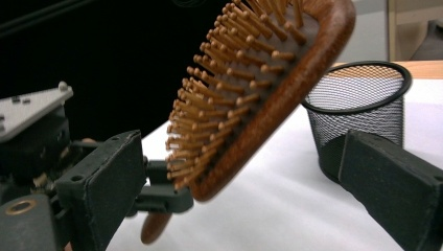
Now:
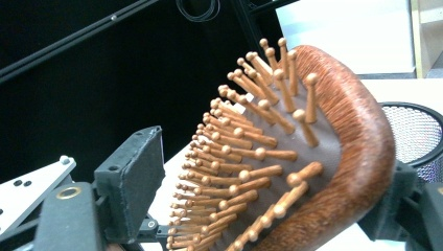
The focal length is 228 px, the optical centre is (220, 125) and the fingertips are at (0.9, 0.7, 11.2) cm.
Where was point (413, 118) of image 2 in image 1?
[380, 75]
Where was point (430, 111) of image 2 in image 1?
[397, 66]
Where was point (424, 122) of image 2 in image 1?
[390, 77]
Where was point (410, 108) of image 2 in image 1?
[378, 65]
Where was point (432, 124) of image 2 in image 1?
[396, 77]
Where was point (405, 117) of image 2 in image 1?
[374, 74]
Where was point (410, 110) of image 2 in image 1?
[378, 67]
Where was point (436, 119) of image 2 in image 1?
[400, 72]
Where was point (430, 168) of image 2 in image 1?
[381, 116]
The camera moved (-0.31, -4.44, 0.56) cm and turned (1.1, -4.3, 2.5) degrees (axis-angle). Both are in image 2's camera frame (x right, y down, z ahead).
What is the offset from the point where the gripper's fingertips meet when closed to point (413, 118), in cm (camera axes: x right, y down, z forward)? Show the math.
Same point in image 1: (380, 75)
Lens distortion: small
With the camera's turn undone = (380, 75) rotated by (-1.1, 4.3, -2.5) degrees = (404, 69)
Shift in y = 69 - 118 = -49 px
Pixels from centre = 69 - 125 = -56 px
Depth = (focal length * move down - pixels from centre * move ahead) / shift = (228 * (-4.44) - (-56) * 0.56) / (-49) = (-1012.32 - (-31.36)) / (-49) = -980.96 / (-49) = 20.0 cm
Right of the camera ≈ 17.1 cm
Down from the camera ≈ -0.6 cm
Offset = (right, down, depth) - fingertips = (17.1, -0.6, 20.0) - (0.9, 0.7, 11.2) = (16.2, -1.3, 8.8) cm
Between the fingers? no
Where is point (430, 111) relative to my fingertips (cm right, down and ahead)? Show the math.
Same point in image 1: (397, 66)
Lens distortion: small
With the camera's turn undone = (397, 66) rotated by (-1.1, 4.3, -2.5) degrees = (422, 59)
Shift in y = 59 - 111 = -52 px
Pixels from centre = 59 - 125 = -66 px
Depth = (focal length * move down - pixels from centre * move ahead) / shift = (228 * (-4.44) - (-66) * 0.56) / (-52) = (-1012.32 - (-36.96)) / (-52) = -975.36 / (-52) = 18.8 cm
Right of the camera ≈ 17.5 cm
Down from the camera ≈ -1.1 cm
Offset = (right, down, depth) - fingertips = (17.5, -1.1, 18.8) - (0.9, 0.7, 11.2) = (16.6, -1.8, 7.6) cm
Between the fingers? no
